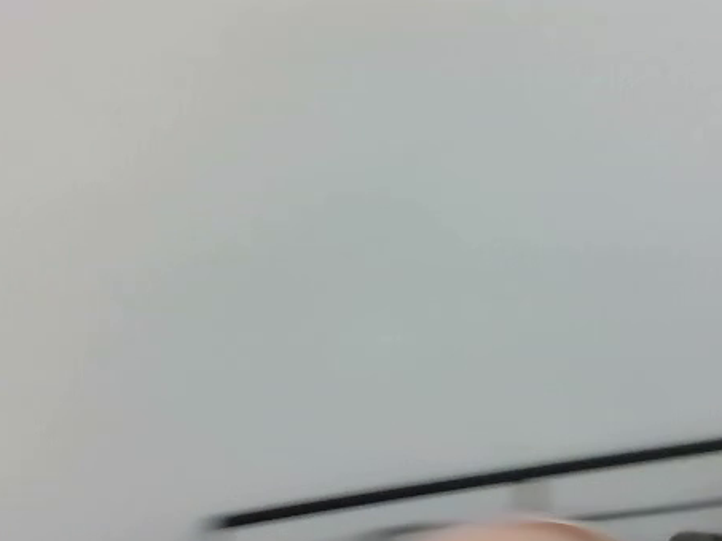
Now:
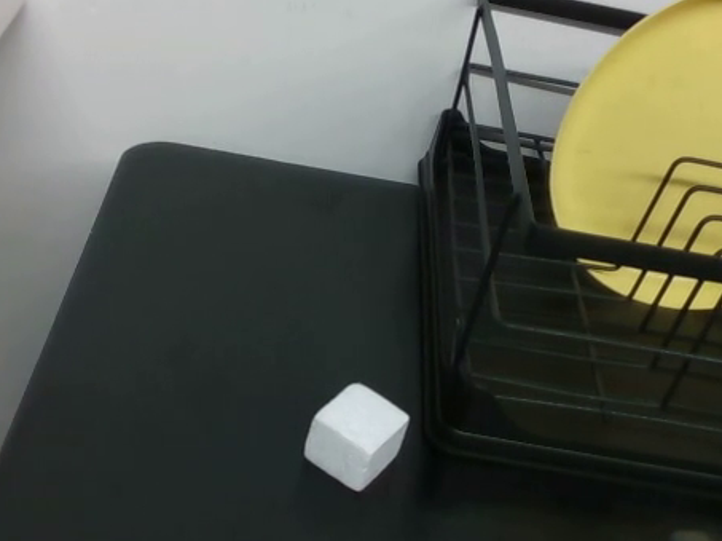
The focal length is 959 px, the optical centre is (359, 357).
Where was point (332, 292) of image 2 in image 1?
out of view
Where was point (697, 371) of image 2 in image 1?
out of view
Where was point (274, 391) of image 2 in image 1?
out of view
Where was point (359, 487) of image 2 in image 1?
out of view
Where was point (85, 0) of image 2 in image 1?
out of view
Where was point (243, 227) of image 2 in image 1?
out of view
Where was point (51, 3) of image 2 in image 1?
out of view
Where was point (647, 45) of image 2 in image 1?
out of view
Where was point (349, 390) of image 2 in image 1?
out of view
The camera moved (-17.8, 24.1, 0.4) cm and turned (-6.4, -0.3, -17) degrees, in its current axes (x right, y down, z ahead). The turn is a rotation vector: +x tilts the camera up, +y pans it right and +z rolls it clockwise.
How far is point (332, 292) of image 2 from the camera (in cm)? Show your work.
In image 1: out of view, so can't triangulate
Depth: about 58.1 cm
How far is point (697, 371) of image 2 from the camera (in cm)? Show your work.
In image 1: out of view, so can't triangulate
Depth: about 55.8 cm
